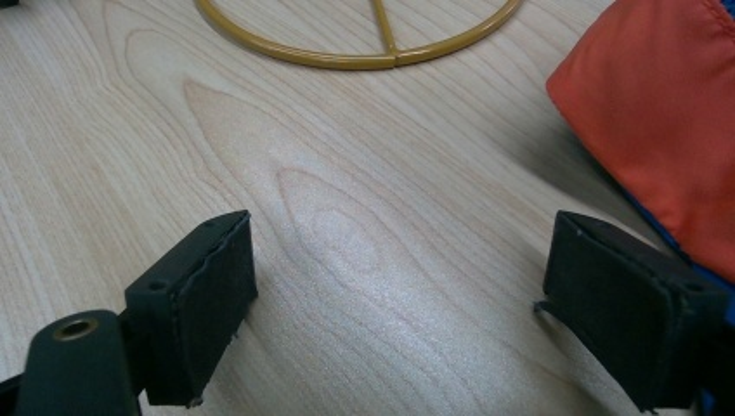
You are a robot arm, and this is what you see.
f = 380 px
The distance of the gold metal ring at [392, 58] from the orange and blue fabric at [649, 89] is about 8 centimeters.
